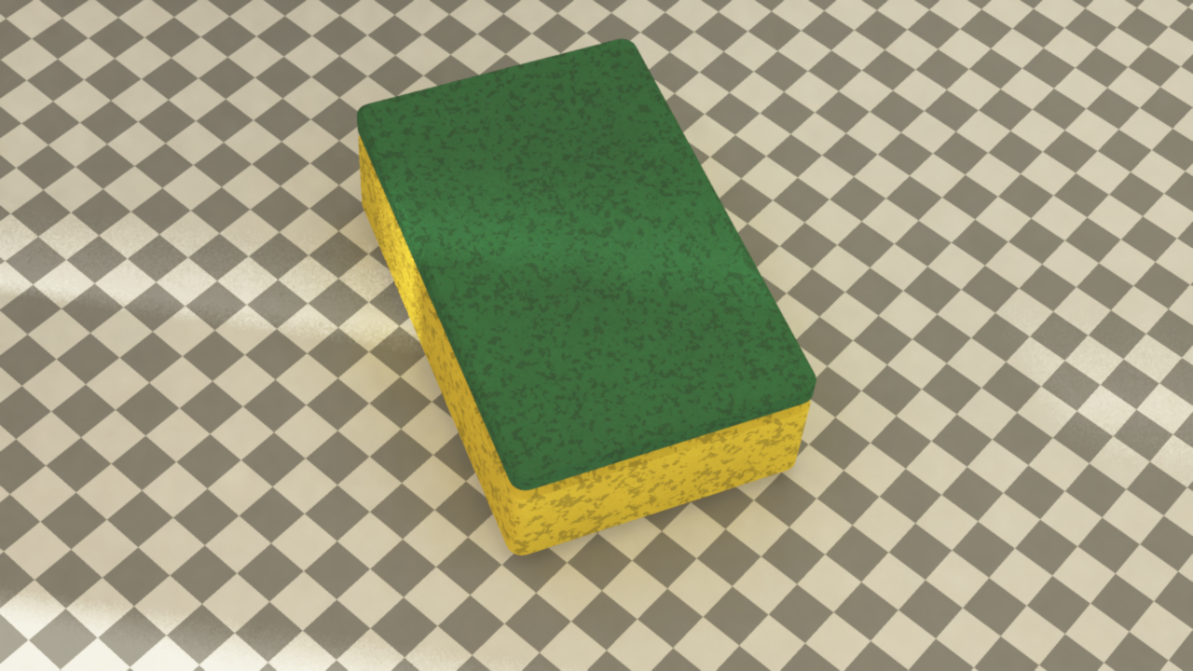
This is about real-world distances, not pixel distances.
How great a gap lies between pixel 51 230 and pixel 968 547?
0.603 ft

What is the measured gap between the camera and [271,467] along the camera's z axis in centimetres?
37.1

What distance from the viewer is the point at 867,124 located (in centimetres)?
42.6

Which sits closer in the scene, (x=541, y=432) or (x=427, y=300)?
(x=541, y=432)

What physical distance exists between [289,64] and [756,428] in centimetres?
13.5

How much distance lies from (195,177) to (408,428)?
0.238 ft

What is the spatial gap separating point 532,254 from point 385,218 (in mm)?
35

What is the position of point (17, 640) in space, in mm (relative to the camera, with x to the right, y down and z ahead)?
(-98, 52, 349)

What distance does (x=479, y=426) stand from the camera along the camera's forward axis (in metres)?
0.355

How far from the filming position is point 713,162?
0.418m

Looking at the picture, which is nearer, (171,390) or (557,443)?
(557,443)

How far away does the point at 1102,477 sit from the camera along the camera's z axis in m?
0.380

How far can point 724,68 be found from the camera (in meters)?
0.433

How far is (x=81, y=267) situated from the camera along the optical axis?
0.394m

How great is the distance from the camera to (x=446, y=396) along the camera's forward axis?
0.376 meters

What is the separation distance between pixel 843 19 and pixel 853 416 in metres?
0.102

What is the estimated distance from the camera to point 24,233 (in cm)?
39.8

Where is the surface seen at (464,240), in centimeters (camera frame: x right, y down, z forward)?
(-2.3, -1.7, 36.6)

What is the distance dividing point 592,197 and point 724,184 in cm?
4.9

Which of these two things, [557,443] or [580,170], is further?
[580,170]

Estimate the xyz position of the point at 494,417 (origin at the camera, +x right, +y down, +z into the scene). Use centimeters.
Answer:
(-1.7, 1.4, 34.5)
